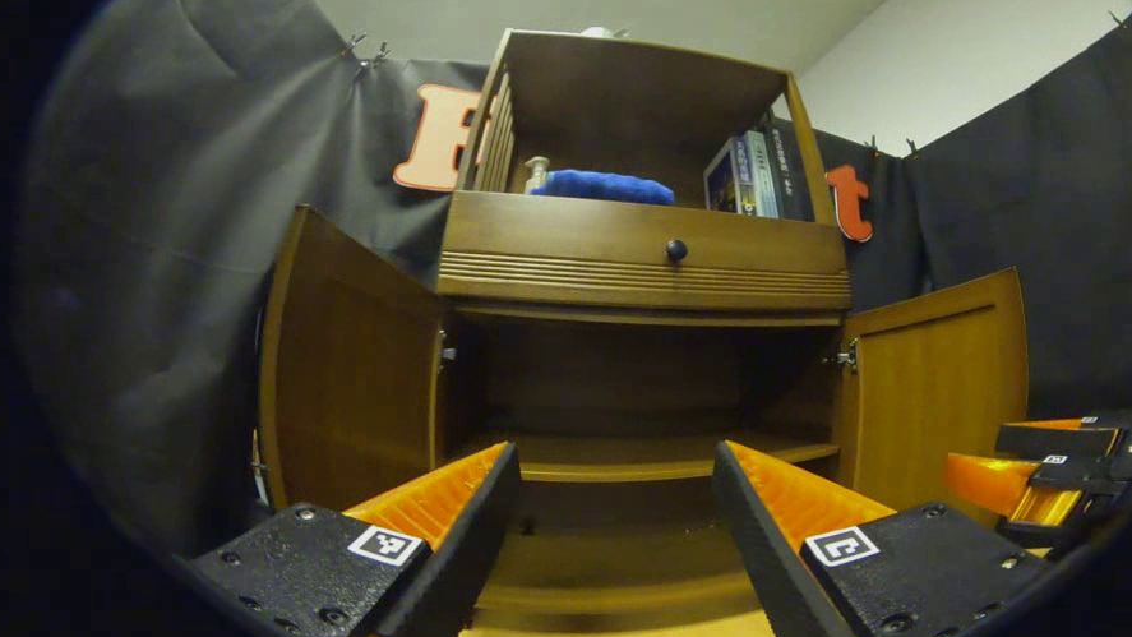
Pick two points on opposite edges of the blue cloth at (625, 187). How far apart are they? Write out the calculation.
True span ≈ 16.7 cm
Edges: (546, 181), (672, 192)
Span in pixels = sqrt((672 - 546)^2 + (192 - 181)^2) = 126 px
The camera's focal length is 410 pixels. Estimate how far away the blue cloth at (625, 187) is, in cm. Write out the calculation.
Distance = focal length * true span / span in pixels = 410 * 16.7 / 126 = 54.3 cm
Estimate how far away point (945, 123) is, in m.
0.878
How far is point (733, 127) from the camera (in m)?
0.814
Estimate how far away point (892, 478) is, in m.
0.342
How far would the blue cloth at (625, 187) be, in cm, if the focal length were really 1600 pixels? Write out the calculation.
Distance = focal length * true span / span in pixels = 1600 * 16.7 / 126 = 212.1 cm
